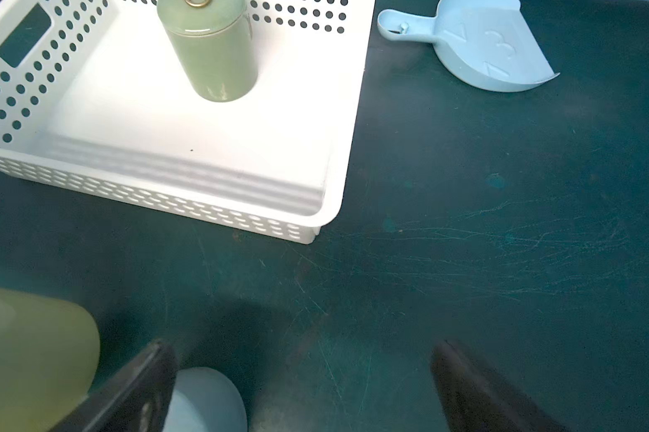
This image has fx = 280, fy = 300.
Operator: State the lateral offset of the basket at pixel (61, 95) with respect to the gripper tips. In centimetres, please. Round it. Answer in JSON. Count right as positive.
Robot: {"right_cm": -27}
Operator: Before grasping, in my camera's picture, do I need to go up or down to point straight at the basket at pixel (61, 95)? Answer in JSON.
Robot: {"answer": "up"}
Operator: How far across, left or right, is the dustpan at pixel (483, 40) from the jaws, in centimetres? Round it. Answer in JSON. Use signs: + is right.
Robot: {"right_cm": 22}
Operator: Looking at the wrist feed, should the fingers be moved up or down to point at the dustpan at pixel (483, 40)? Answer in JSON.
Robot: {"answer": "up"}
